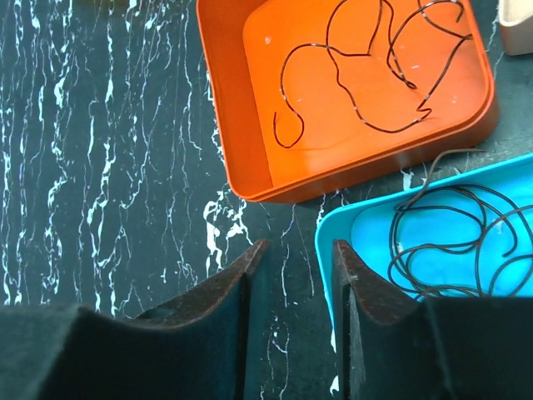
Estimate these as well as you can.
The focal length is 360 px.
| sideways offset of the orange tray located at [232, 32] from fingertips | left: 65 millimeters |
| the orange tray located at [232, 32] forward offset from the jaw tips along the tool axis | 242 millimeters |
